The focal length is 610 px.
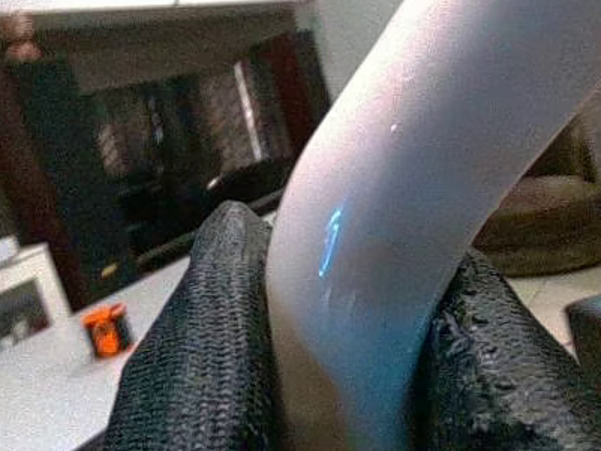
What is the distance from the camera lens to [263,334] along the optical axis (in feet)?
0.229

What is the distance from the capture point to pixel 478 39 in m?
0.065

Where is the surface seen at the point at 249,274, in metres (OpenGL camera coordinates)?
(-0.006, -0.006, -0.076)

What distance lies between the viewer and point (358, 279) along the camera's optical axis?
6.9 centimetres

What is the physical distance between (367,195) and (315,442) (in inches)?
1.19

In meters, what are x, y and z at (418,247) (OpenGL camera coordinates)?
(0.013, -0.002, -0.068)

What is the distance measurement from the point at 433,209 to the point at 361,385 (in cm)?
2.2

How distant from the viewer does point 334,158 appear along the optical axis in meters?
0.072

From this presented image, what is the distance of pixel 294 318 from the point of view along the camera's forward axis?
72mm

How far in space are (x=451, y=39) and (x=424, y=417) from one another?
0.042m

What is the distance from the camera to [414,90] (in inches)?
2.65

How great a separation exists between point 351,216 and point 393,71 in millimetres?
18

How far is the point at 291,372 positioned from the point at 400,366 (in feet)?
0.041

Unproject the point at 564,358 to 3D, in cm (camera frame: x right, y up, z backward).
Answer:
(2.7, -1.4, -6.6)

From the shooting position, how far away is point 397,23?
7.4cm

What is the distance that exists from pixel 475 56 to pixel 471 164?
0.038 feet

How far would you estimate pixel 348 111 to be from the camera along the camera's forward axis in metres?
0.074

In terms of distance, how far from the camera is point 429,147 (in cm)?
6.7
